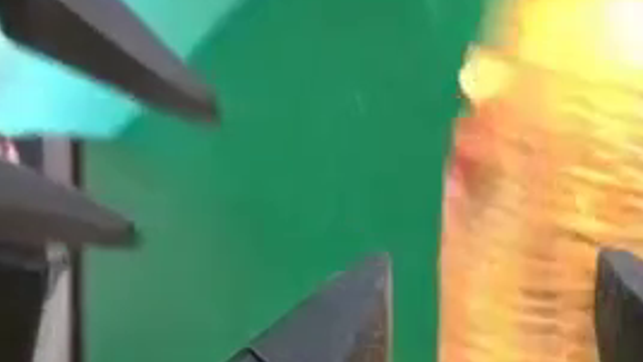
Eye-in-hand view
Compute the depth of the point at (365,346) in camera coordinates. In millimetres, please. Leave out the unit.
80

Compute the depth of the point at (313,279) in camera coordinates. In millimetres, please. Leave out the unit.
297

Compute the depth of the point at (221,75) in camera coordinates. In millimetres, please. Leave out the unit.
376

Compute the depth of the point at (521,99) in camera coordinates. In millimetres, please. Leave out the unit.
124

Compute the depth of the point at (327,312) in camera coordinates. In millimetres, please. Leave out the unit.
85

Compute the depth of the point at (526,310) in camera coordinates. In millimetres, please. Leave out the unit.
119

